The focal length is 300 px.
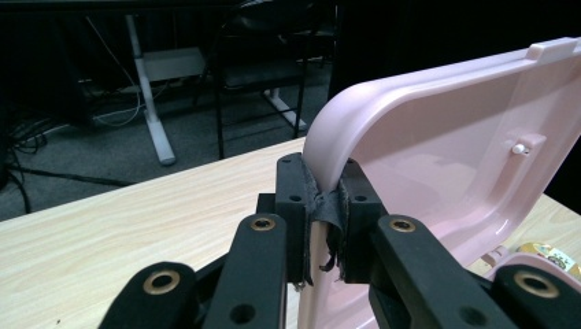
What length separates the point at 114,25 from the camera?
1.382m

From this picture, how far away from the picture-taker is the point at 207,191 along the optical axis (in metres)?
0.441

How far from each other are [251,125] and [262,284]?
5.630ft

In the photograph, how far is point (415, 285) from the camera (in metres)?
0.054

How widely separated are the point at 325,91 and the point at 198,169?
6.030 feet

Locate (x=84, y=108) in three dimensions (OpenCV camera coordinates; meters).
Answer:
(-0.908, -0.244, 1.299)

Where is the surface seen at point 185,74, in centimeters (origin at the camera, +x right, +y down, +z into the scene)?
(-54.7, -46.8, 154.7)

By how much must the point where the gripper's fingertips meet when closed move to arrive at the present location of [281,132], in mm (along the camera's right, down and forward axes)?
(-61, -186, 1597)

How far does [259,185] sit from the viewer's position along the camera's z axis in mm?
459

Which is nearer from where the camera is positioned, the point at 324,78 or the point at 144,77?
the point at 144,77

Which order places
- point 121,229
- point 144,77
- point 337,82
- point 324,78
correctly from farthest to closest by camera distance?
point 324,78
point 337,82
point 144,77
point 121,229

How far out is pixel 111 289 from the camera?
1.039 ft

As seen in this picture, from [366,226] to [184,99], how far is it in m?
2.001

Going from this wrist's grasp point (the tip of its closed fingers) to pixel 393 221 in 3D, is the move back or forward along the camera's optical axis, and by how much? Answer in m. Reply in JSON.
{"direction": "back", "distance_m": 0.038}

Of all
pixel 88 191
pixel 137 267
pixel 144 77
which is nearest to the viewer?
pixel 137 267

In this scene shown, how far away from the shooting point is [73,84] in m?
1.212

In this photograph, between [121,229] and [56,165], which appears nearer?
[121,229]

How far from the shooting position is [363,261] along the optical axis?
0.269ft

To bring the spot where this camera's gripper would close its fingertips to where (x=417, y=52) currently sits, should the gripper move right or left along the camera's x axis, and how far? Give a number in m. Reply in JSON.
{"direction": "right", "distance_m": 0.528}

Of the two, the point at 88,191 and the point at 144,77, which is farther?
the point at 144,77

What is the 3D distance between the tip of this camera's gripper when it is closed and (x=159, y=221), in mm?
342

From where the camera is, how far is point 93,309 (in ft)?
0.984

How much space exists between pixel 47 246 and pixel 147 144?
50.31 inches

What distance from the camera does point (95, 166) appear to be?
4.522 ft

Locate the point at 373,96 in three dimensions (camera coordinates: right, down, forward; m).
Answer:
(0.027, -0.022, 0.097)

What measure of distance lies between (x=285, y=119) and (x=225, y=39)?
0.778 m

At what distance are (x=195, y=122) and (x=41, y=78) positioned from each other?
0.699 m
